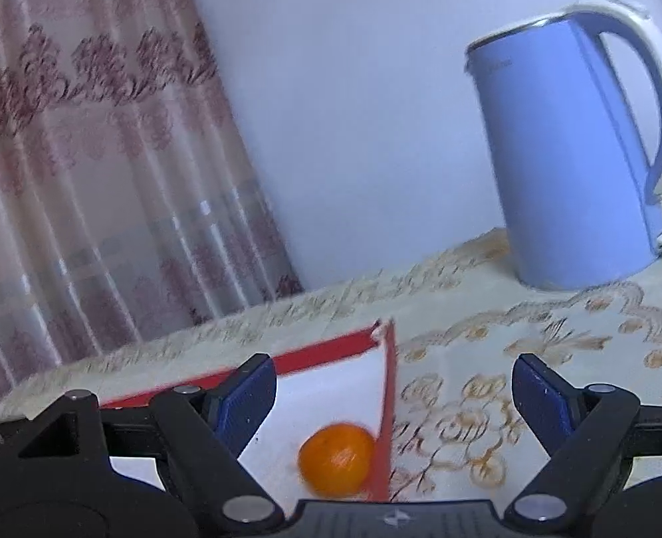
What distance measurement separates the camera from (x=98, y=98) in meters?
1.09

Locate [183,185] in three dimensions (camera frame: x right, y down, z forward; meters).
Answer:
(-0.406, -0.222, 1.312)

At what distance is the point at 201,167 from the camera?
1344mm

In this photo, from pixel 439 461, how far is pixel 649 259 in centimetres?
26.0

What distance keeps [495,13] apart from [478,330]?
768 millimetres

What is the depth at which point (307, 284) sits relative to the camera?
1.47 m

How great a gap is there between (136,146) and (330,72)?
0.53 metres

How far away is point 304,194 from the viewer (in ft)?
4.43

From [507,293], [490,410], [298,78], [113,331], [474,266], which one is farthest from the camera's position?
[298,78]

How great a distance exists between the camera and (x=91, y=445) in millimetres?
75

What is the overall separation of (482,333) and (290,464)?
0.595 feet

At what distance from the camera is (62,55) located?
3.327 ft

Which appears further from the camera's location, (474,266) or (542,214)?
(474,266)

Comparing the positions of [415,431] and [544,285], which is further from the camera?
[544,285]

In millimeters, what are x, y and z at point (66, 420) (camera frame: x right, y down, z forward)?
(-52, 30, 84)

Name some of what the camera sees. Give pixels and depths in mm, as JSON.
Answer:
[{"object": "orange", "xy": [337, 459], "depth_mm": 245}]

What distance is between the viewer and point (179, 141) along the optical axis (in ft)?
4.25

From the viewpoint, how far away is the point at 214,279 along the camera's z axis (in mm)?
1346
